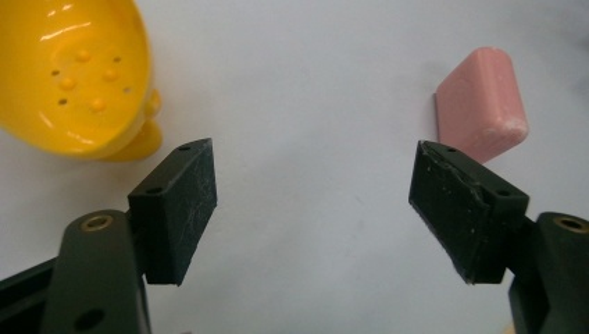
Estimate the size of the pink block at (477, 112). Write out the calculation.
Actual size ≈ 7.3 cm
Edge pixels: (464, 60), (490, 157)
Size in the image = √((490 - 464)² + (157 - 60)²) = 100 px
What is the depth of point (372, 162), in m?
0.211
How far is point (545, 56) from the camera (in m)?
0.312
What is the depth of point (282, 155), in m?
0.199
